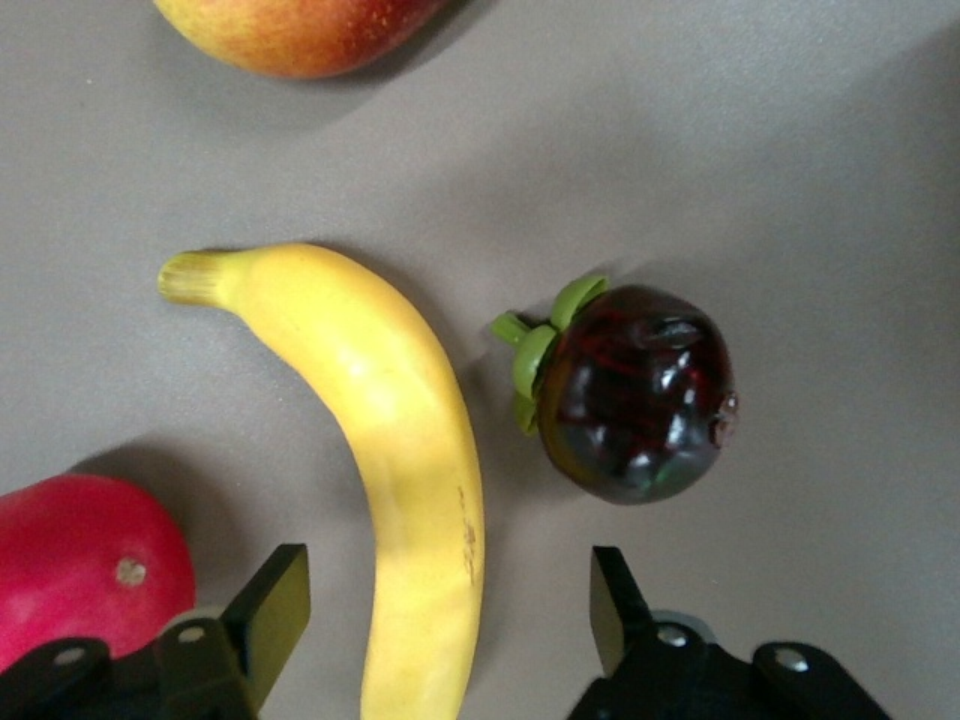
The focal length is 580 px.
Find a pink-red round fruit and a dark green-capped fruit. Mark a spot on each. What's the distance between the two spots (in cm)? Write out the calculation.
Pink-red round fruit: pixel (75, 563), depth ≈ 15.9 cm
Dark green-capped fruit: pixel (638, 395), depth ≈ 14.9 cm
Difference in the image plane ≈ 15.9 cm
Depth difference = 15.9 − 14.9 = 1.0 cm
Total distance = √(difference in the image plane² + depth difference²) = √(15.9² + 1.0²) = 15.9 cm
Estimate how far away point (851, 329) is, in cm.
19.7
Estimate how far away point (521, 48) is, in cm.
18.0
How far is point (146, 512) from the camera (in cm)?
18.2
